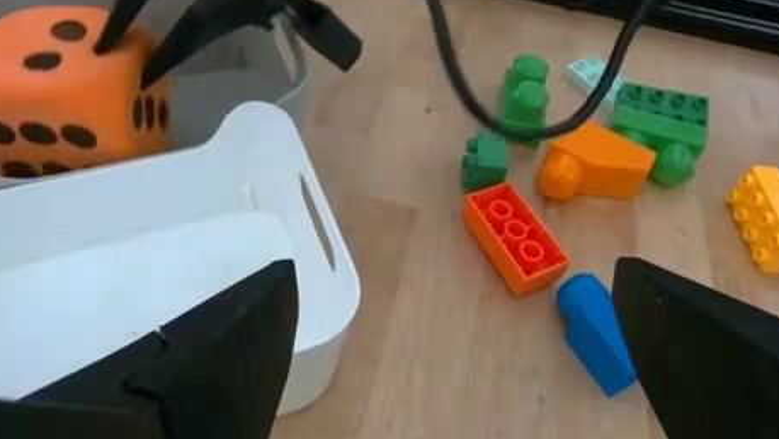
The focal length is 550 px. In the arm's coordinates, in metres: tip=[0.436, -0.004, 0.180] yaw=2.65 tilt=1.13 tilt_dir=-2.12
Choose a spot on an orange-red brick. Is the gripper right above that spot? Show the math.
Orange-red brick: pixel (514, 237)
Where the gripper would land: below the picture
Error right in the picture ≈ 0.073 m
Error up in the picture ≈ 0.133 m
Picture right, in the arm's axes = (cos(yaw), sin(yaw)) = (cos(2.65), sin(2.65)) = (-0.882, 0.472)
Picture up, in the arm's axes = (-sin(yaw), cos(yaw)) = (-0.472, -0.882)
Move = error right × picture right + error up × picture up = 0.073 × (-0.882, 0.472) + 0.133 × (-0.472, -0.882) = (-0.127, -0.083) m
New position = tip + move = (0.436, -0.004) + (-0.127, -0.083) = (0.309, -0.087) m
Distance to move = √((-0.127)² + (-0.083)²) = 0.152 m
Lined up (within 0.02 m)? 0.152 ≥ 0.02, so no
